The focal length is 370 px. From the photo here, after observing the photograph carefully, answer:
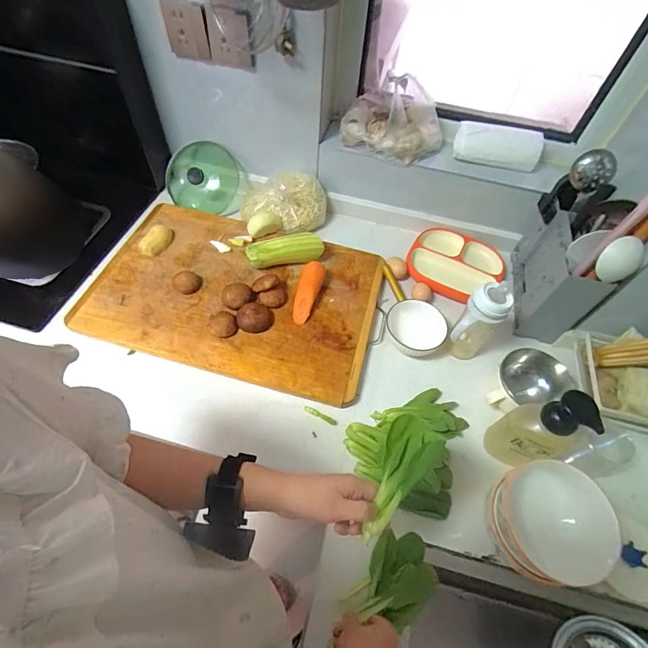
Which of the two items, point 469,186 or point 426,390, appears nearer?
point 426,390

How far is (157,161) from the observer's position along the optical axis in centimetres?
101.7

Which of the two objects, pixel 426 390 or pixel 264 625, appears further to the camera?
pixel 426 390

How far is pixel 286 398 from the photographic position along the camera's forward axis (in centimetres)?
64.0

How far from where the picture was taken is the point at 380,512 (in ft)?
1.31

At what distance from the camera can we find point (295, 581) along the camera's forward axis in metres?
1.12

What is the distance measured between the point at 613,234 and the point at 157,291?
0.80 m

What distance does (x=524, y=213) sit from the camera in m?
0.92

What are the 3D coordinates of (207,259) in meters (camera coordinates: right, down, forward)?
(-0.250, -0.139, 0.790)

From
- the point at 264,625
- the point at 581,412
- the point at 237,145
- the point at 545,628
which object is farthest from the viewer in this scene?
the point at 237,145

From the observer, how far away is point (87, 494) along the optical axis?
0.24 m

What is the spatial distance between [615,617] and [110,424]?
0.71 meters

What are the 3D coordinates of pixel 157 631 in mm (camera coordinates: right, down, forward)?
(-122, 226, 271)

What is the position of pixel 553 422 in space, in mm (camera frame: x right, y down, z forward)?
(310, 133, 500)

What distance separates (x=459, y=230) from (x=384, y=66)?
108.4 cm

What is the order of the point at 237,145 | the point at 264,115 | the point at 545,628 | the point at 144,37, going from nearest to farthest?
1. the point at 545,628
2. the point at 144,37
3. the point at 264,115
4. the point at 237,145

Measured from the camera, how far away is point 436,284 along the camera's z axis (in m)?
0.79

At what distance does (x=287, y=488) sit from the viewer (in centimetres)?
38.7

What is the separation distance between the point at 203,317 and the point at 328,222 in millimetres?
431

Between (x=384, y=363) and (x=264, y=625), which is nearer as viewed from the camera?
(x=264, y=625)

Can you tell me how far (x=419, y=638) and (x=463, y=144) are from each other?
97.6 cm

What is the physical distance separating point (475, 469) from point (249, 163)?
46.42 inches

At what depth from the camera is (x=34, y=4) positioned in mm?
684
